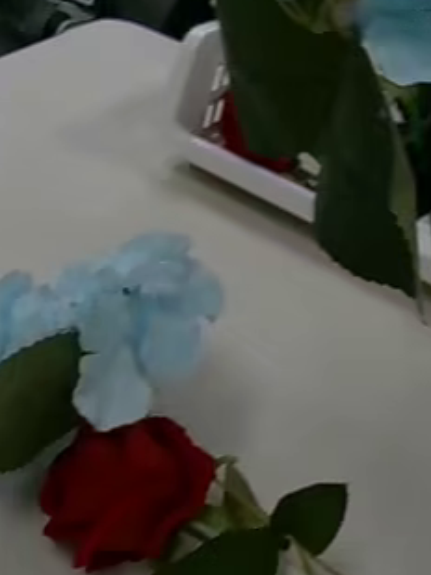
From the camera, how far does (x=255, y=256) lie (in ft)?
2.102

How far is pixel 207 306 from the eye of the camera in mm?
388

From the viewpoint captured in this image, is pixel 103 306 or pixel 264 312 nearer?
pixel 103 306

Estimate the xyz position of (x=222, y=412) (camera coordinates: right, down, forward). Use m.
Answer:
(0.004, 0.080, 0.463)

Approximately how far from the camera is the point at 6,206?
581 millimetres

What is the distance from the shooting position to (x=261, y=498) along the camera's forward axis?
413 mm

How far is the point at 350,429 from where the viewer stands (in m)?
0.491

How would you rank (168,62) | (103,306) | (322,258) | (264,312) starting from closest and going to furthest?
(103,306) → (264,312) → (322,258) → (168,62)

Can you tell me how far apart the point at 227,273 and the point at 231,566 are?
306 mm

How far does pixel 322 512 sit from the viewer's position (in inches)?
13.48

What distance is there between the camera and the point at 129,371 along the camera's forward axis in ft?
1.092

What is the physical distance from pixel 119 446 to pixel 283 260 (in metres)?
0.357

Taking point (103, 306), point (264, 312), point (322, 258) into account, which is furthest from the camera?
point (322, 258)

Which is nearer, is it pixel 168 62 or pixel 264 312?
pixel 264 312

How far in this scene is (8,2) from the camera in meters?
2.153

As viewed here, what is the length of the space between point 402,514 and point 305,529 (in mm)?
117

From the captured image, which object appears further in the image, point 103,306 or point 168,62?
point 168,62

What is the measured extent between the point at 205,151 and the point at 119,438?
0.422m

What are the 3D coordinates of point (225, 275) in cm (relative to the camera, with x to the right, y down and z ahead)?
(0.7, -0.8, 60.0)

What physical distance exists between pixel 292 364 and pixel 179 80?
30.5cm

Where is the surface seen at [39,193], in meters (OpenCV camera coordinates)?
(-0.147, -0.078, 0.613)

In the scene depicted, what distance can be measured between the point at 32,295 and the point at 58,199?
26.8 centimetres

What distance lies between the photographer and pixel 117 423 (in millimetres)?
321
